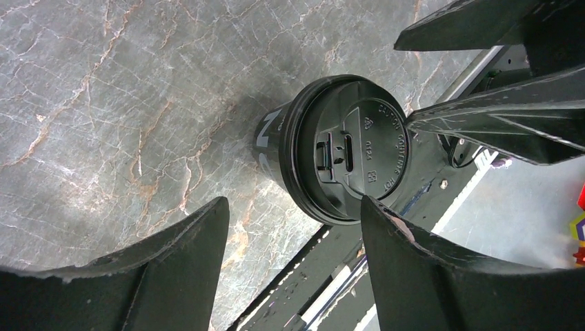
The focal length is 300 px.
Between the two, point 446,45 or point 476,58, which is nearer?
point 446,45

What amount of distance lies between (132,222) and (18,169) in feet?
0.238

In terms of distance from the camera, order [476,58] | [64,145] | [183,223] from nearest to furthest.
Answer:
1. [183,223]
2. [64,145]
3. [476,58]

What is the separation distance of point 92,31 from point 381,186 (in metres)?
0.208

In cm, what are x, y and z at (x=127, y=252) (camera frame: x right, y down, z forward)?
(-4.7, 2.4, 8.2)

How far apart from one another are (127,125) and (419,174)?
29.6 cm

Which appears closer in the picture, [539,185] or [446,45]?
[446,45]

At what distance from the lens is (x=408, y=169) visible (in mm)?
188

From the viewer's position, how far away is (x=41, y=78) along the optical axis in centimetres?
18.2

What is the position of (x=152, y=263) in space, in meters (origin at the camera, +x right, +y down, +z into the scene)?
(-0.036, 0.024, 0.073)

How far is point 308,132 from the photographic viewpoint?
0.500 feet

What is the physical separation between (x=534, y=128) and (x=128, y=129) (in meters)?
0.239

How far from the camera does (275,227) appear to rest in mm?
269

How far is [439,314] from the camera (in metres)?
0.067

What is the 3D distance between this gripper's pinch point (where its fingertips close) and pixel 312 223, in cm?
14.4

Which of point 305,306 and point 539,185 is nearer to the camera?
point 305,306

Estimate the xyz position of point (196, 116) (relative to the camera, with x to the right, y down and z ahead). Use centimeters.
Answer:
(-7.7, -3.8, 22.6)

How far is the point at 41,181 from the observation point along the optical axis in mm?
188

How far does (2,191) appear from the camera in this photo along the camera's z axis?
18.1 cm

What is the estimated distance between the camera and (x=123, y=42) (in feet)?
0.652

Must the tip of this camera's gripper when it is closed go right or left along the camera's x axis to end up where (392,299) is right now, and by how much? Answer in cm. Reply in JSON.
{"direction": "right", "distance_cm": 3.4}

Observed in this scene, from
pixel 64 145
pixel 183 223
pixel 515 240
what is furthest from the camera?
pixel 515 240

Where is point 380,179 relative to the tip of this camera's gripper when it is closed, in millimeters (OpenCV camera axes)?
(51, -11, 28)

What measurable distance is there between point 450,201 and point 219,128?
0.297 m

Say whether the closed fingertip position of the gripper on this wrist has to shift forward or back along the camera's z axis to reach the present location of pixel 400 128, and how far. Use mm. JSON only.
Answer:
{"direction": "forward", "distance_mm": 33}

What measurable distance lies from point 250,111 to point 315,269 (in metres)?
0.167

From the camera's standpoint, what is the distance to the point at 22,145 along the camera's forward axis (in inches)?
7.16
